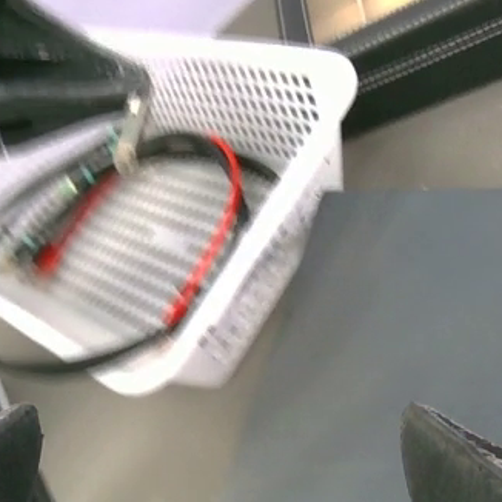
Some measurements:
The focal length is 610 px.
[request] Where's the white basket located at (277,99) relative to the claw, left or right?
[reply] right
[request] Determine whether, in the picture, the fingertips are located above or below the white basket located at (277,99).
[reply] below
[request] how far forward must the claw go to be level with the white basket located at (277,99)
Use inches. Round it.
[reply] 14 in
